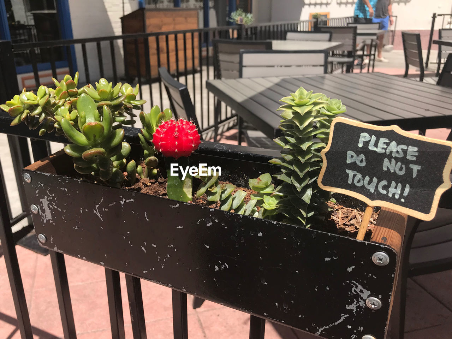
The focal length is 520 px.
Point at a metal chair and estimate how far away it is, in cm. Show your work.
Pixel: (230, 69)
Edge pixels: (214, 139), (237, 40)
Apparent size = √((237 - 214)² + (139 - 40)²) = 102 px
Physical size ≈ 67.0 cm
Depth = focal length × physical size / apparent size = 520 × 67.0 / 102 = 341.6 cm
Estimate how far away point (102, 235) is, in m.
1.276
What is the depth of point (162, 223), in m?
1.215
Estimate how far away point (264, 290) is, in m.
1.182
